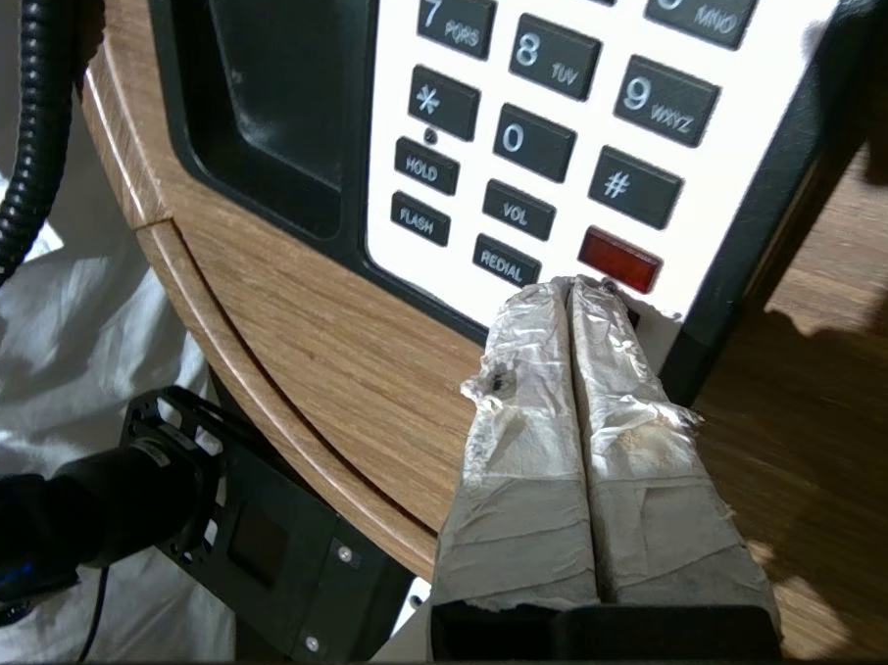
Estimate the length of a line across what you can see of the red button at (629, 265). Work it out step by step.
Actual size ≈ 1.4 cm
Opposite edges: (583, 242), (655, 278)
Size in pixels = √((655 - 583)² + (278 - 242)²) = 80 px
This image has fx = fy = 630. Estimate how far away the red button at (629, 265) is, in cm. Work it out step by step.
Distance from the camera = focal length × actual size / size in pixels = 630 × 1.4 / 80 = 11.0 cm
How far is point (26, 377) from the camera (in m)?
0.562
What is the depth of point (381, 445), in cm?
21.4
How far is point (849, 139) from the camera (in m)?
0.117
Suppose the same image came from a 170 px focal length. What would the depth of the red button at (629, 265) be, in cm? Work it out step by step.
Distance from the camera = focal length × actual size / size in pixels = 170 × 1.4 / 80 = 3.0 cm
